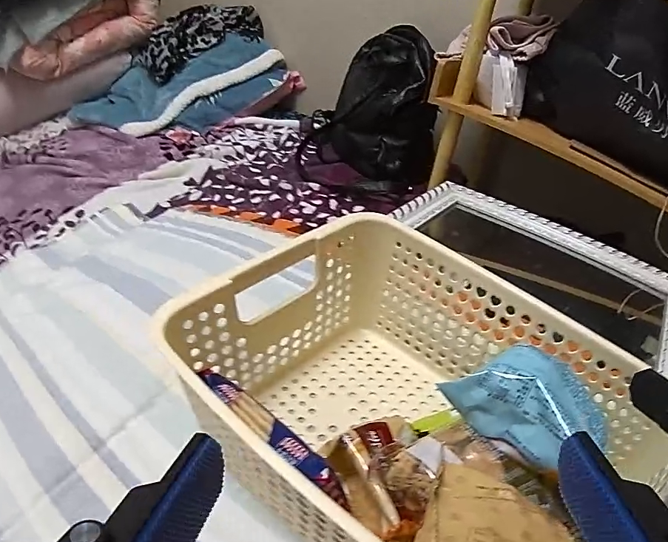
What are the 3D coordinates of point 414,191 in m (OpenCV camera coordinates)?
(0.149, -0.150, 0.839)

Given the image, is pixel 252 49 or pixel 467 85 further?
pixel 252 49

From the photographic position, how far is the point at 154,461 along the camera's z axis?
0.266 metres

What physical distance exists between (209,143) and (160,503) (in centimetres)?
98.6

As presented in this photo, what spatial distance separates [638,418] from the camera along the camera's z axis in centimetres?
23.1

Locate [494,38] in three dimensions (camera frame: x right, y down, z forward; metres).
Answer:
(0.230, -0.361, 0.597)

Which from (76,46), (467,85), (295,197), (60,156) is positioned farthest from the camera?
(76,46)

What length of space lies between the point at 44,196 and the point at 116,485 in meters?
0.714

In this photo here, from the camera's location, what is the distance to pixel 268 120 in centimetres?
106.8

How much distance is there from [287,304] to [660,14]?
0.573 m

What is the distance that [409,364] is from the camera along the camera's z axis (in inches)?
13.83

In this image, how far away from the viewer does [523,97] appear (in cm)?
65.1

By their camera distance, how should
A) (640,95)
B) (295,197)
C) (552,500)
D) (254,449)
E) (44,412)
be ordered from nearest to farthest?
(254,449) < (552,500) < (44,412) < (640,95) < (295,197)

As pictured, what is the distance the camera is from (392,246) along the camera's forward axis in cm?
33.4

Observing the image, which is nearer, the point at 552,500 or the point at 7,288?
the point at 552,500

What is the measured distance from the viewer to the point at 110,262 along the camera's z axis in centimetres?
47.8

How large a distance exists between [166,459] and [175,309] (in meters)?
0.109

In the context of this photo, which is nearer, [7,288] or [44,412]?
[44,412]

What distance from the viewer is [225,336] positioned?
272mm

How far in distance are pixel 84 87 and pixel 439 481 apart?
4.348 feet

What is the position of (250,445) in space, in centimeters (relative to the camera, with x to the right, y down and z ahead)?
(-3.6, 7.0, 17.5)

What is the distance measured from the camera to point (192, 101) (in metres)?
1.036

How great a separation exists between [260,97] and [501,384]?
107.3 centimetres
